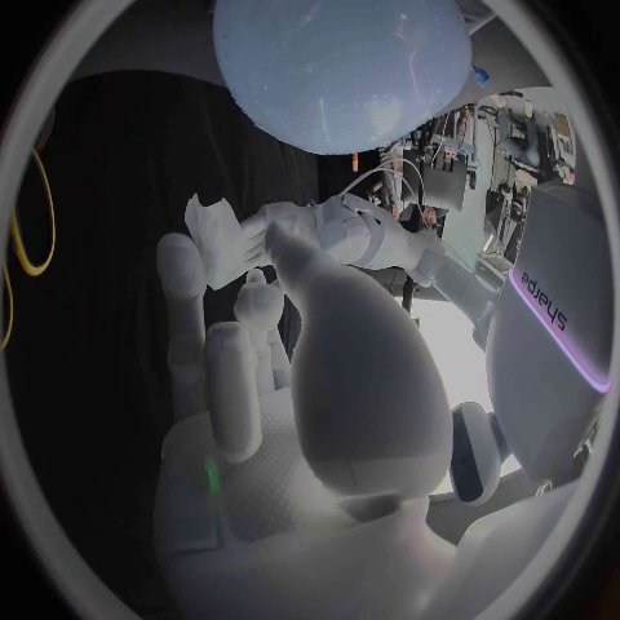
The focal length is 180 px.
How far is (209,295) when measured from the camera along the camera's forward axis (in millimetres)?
677

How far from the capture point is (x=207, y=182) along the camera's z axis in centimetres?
57.0

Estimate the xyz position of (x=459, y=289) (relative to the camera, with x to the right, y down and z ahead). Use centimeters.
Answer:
(41.3, -4.2, 35.6)

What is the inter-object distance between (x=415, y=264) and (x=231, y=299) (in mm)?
796

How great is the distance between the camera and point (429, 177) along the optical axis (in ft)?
3.31

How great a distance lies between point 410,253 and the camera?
366 mm

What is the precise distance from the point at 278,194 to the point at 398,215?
1394mm

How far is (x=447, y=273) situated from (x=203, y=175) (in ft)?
2.90

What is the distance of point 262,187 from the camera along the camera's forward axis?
98.4cm

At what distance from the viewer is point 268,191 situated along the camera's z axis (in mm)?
1047

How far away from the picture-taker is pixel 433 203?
106.8 cm

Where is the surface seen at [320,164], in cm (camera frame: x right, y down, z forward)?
(23.7, -175.4, 226.6)

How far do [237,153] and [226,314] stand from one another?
66.6cm

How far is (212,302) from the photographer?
0.71 metres

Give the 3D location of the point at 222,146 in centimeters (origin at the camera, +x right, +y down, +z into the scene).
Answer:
(-37.5, -59.4, 60.2)

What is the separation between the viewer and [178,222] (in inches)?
19.09
